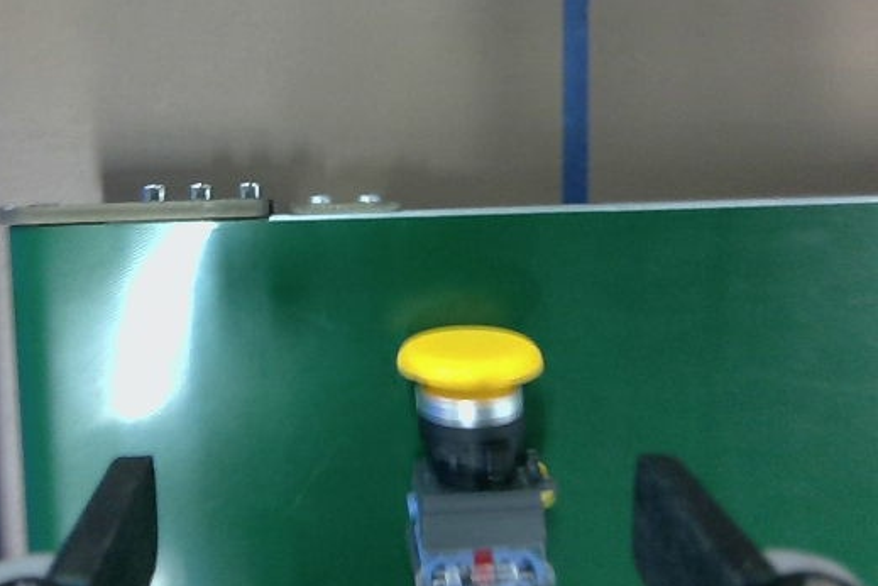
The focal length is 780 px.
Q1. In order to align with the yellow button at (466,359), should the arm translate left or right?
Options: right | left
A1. right

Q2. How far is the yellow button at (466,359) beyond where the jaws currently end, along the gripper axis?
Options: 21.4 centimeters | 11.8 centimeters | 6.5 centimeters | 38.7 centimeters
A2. 6.5 centimeters

